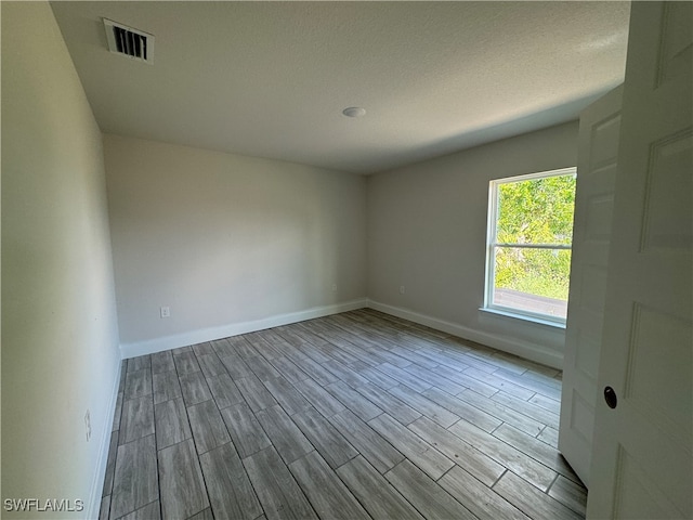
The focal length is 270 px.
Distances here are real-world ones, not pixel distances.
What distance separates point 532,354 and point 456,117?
99.1 inches

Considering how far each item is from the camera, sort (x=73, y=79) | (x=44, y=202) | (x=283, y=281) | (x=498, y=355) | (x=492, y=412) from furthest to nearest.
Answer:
(x=283, y=281)
(x=498, y=355)
(x=492, y=412)
(x=73, y=79)
(x=44, y=202)

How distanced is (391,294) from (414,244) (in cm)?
96

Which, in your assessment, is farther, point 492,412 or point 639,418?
point 492,412

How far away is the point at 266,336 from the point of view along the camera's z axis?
11.7ft

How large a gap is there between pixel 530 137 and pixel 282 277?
11.3ft

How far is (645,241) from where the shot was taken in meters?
0.68

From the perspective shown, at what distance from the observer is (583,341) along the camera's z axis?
1.45 meters

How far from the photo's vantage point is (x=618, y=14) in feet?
4.15

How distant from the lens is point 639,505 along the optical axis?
2.30 feet

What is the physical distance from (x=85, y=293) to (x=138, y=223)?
1641 mm

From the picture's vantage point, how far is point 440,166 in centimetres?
361

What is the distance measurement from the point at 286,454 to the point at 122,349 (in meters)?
2.39

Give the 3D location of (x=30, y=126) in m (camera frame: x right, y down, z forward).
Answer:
(-1.13, -0.48, 0.97)

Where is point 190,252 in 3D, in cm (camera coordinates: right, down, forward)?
(-188, -8, 325)

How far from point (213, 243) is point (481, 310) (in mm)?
3403

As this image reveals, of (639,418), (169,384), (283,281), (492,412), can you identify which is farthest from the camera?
(283,281)

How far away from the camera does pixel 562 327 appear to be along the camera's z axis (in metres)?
2.62

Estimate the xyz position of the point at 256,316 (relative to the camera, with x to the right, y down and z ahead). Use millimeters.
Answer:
(-1265, 796, 3773)

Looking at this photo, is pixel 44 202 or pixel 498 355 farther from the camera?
pixel 498 355

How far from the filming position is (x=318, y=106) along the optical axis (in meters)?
2.16

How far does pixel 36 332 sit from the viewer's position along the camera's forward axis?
34.9 inches

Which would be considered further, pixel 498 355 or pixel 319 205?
pixel 319 205
